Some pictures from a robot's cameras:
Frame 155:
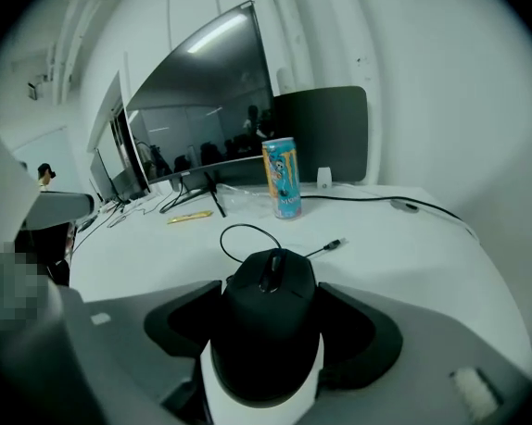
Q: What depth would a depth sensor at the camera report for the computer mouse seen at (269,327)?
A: About 0.072 meters
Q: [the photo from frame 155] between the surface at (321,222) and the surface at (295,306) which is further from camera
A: The surface at (321,222)
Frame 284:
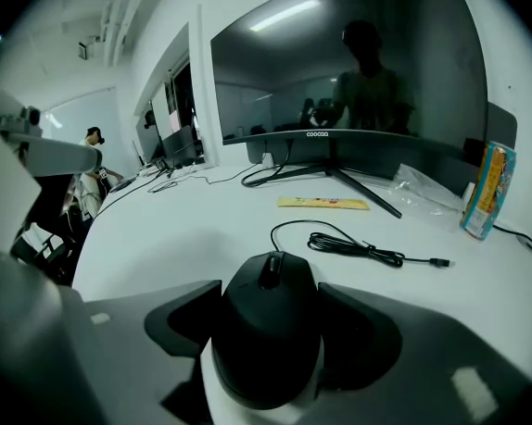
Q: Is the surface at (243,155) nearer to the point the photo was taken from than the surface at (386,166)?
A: No
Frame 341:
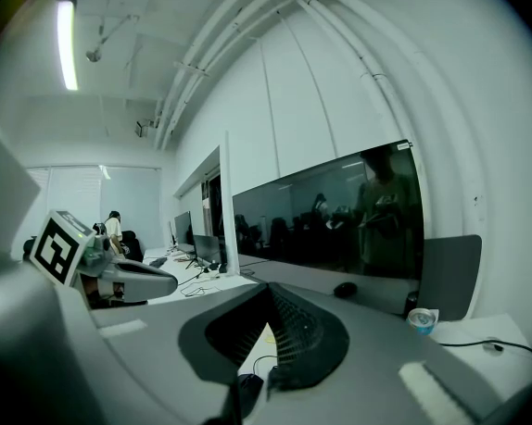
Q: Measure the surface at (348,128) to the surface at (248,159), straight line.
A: About 0.606 meters
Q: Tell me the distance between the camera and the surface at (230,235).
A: About 0.985 meters
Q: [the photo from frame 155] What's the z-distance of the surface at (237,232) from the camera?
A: About 0.267 meters
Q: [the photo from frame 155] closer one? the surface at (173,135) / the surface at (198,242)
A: The surface at (198,242)
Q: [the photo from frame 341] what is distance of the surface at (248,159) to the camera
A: About 0.870 meters
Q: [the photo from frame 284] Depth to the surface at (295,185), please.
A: About 0.307 meters
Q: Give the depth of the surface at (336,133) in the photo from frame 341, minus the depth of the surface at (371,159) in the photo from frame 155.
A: 0.176 meters
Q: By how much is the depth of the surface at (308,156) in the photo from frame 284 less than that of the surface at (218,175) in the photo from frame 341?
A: 1.189 meters
